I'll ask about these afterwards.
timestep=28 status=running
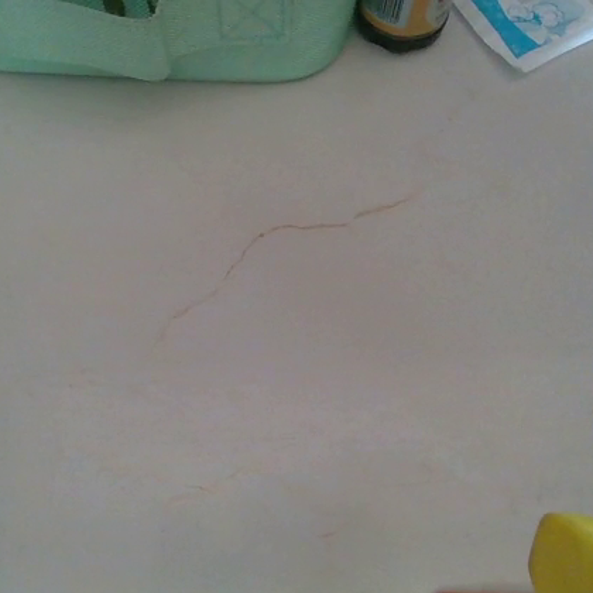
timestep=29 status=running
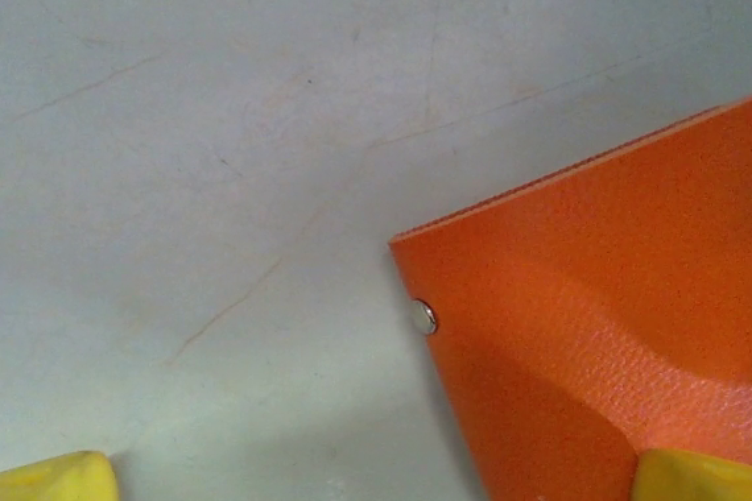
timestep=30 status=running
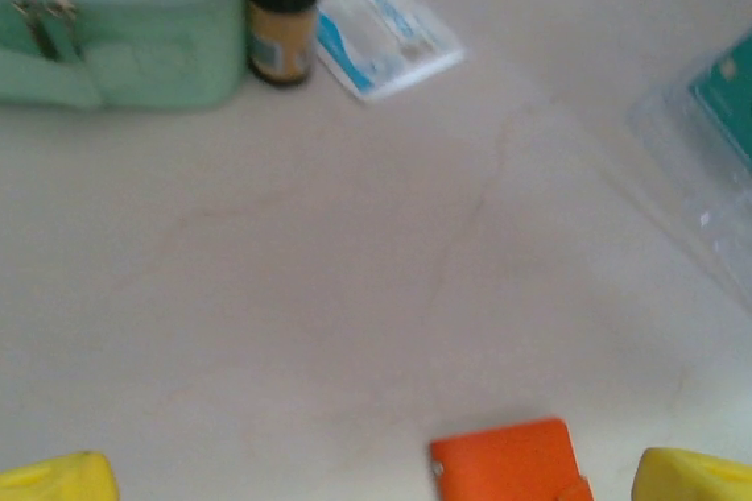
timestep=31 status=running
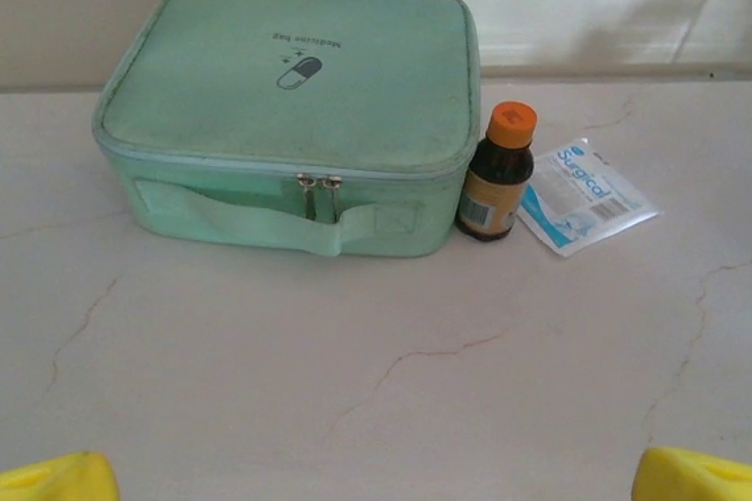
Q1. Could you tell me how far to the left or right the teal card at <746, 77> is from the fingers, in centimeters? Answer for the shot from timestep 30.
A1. right 25.7

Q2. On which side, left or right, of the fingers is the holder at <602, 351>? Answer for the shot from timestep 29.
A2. right

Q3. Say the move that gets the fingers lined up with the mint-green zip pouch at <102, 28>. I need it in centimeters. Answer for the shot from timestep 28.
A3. left 6.0, up 8.8

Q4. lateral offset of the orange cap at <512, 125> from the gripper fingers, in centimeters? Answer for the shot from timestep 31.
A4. right 8.8

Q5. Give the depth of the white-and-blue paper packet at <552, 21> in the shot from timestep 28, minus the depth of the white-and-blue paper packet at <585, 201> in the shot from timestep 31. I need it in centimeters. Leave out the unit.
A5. -14.6

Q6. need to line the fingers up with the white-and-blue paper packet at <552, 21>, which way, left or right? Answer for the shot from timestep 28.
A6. right

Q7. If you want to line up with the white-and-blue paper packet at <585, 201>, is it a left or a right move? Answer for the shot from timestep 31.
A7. right

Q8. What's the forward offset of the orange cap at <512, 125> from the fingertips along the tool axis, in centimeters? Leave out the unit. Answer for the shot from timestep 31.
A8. 26.2

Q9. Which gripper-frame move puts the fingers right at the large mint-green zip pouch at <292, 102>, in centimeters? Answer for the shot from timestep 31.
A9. left 5.2, up 3.2, forward 29.6

